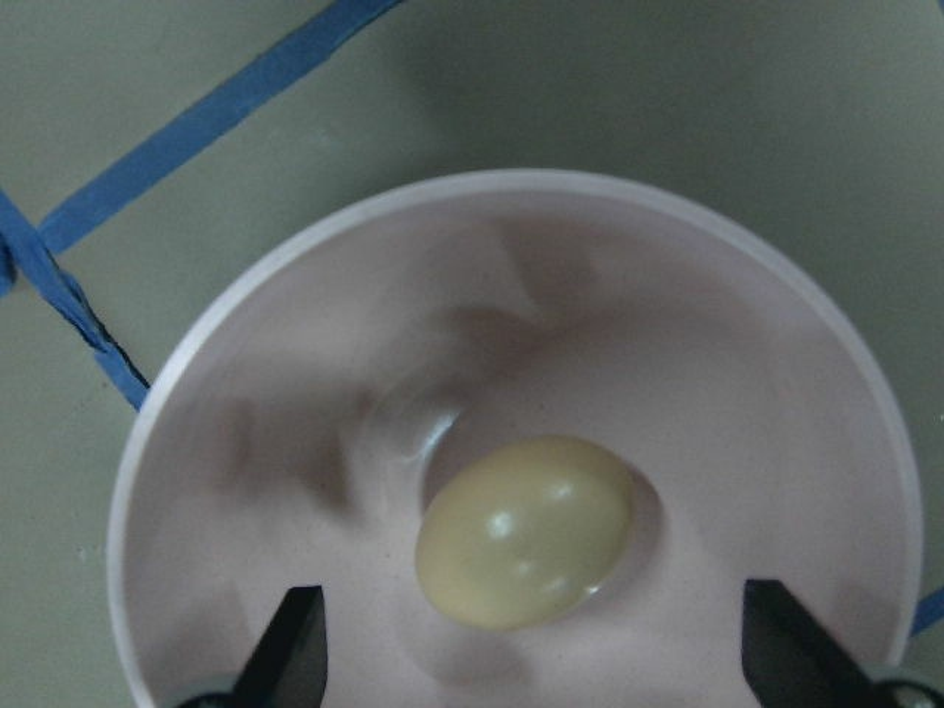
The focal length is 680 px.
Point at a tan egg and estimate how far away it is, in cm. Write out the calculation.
Pixel: (527, 530)
Edge pixels: (420, 586), (632, 480)
Size in pixels = √((632 − 420)² + (586 − 480)²) = 237 px
Real size ≈ 5.8 cm
Depth = focal length × real size / size in pixels = 680 × 5.8 / 237 = 16.6 cm
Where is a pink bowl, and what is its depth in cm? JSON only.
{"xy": [294, 369], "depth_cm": 15.0}
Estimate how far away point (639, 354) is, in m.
0.17
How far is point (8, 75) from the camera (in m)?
0.17
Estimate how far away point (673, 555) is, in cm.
18.5
